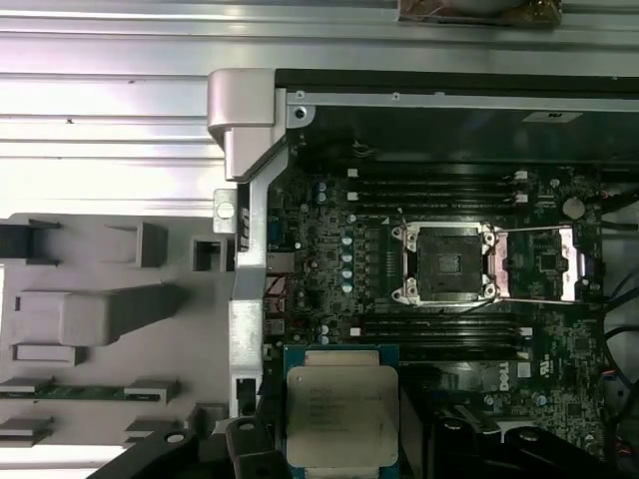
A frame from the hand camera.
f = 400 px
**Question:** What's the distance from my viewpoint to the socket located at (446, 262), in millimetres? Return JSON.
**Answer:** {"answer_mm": 351}

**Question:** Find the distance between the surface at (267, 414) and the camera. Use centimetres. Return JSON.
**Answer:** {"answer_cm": 12.6}

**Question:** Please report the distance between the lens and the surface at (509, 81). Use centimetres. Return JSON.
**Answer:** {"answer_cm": 20.7}

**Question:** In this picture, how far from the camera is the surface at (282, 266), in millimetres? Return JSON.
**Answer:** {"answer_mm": 321}

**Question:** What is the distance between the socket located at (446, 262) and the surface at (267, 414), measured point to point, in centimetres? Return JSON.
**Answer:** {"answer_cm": 26.3}

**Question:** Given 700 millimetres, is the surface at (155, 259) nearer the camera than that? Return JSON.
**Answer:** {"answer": true}

